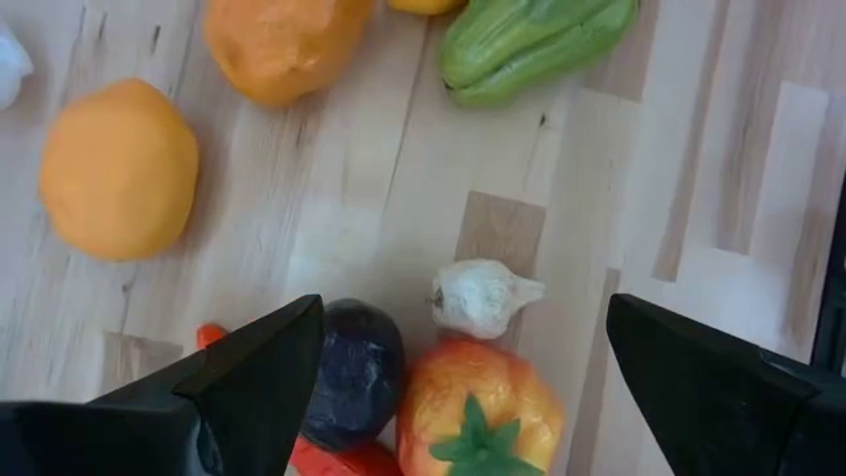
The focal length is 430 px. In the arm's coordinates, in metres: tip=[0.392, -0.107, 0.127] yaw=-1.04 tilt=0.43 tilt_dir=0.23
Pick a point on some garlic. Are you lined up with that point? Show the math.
Garlic: pixel (483, 296)
Where the gripper would land: (415, 291)
Offset right in the image ~ 0.027 m
Offset up in the image ~ -0.001 m
Image right, in the arm's axes = (cos(yaw), sin(yaw)) = (cos(-1.04), sin(-1.04)) = (0.506, -0.862)
Image up, in the arm's axes = (-sin(yaw), cos(yaw)) = (0.862, 0.506)
Move = offset right * image right + offset up * image up = 0.027 * (0.506, -0.862) + (-0.001) * (0.862, 0.506) = (0.013, -0.024) m
New position = tip + move = (0.392, -0.107) + (0.013, -0.024) = (0.405, -0.131) m
Distance to move = sqrt(0.013**2 + (-0.024)**2) = 0.027 m
Lined up (within 0.02 m)? 0.027 >= 0.02, so no
